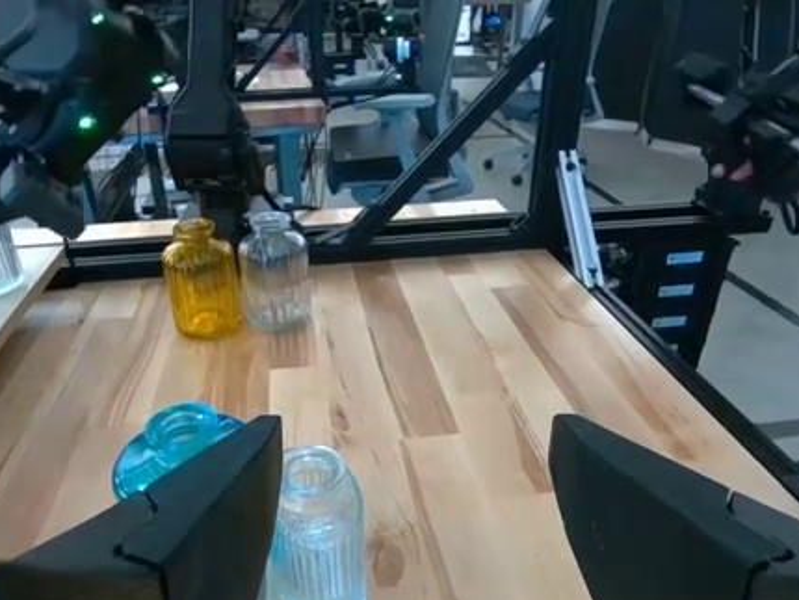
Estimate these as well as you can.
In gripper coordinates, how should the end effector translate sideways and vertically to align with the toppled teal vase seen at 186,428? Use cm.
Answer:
9.8 cm to the left and 8.1 cm down.
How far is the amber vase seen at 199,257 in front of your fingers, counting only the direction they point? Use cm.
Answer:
Around 40.9 cm.
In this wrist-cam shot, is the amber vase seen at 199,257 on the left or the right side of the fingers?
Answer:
Left.
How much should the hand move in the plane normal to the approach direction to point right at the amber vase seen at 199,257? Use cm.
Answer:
15.7 cm to the left and 5.4 cm down.
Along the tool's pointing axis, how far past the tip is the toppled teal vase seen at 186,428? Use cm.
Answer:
Around 15.7 cm.
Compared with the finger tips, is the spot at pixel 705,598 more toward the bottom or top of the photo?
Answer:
Bottom.
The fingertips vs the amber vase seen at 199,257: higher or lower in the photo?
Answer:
Lower.
